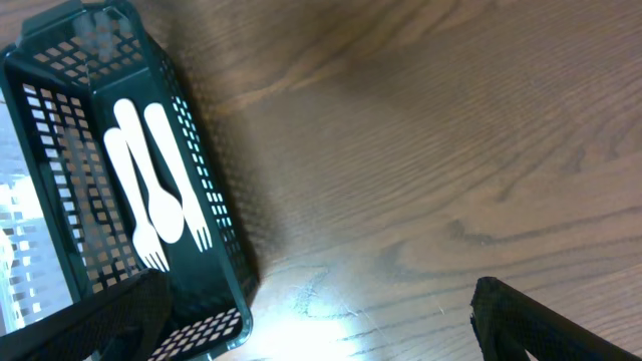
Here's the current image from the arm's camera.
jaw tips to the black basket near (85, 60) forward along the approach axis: 25.0cm.
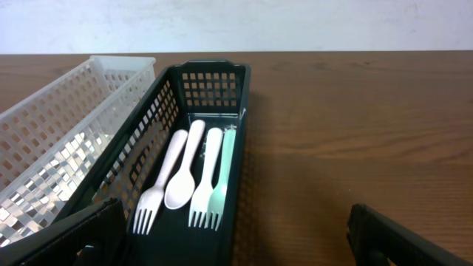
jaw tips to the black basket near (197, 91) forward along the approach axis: 29.6cm.
